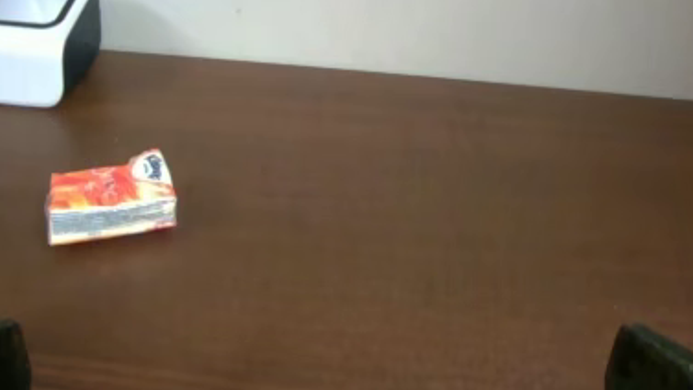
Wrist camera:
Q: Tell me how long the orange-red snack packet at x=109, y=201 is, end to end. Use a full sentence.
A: The longest side of the orange-red snack packet at x=109, y=201 is approximately 0.072 m.
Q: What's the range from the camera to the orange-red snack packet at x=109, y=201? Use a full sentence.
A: The camera depth at the orange-red snack packet at x=109, y=201 is 0.354 m.
